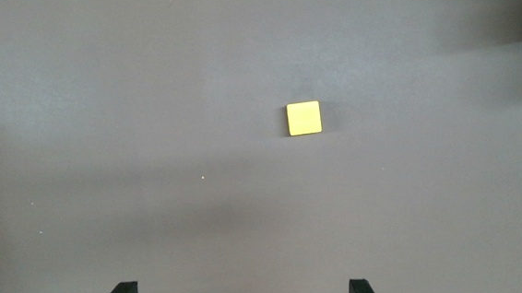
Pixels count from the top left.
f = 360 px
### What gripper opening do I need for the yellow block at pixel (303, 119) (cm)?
5.6

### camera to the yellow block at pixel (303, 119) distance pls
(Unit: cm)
56.9

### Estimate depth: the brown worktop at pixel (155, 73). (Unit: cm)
59.8

